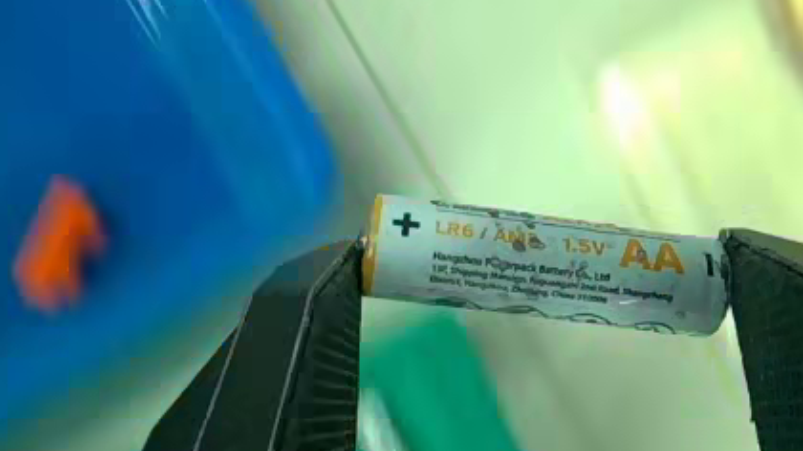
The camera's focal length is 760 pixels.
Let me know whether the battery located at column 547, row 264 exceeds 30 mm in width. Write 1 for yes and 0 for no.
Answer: 0
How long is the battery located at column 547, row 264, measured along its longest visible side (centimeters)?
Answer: approx. 4.8 cm
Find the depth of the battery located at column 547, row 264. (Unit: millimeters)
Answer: approx. 101 mm
